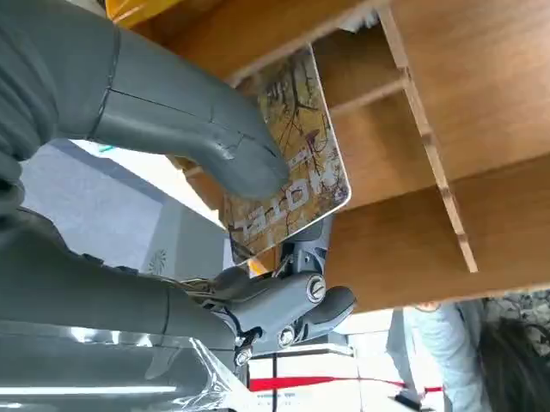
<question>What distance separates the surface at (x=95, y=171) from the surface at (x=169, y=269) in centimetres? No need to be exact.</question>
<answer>74</answer>
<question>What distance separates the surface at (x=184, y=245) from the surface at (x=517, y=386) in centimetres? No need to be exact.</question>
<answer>92</answer>
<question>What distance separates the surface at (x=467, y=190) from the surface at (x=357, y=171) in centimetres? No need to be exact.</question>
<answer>6</answer>
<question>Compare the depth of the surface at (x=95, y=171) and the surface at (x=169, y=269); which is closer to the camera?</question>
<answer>surface at (x=169, y=269)</answer>
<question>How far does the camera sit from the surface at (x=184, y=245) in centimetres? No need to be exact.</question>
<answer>118</answer>
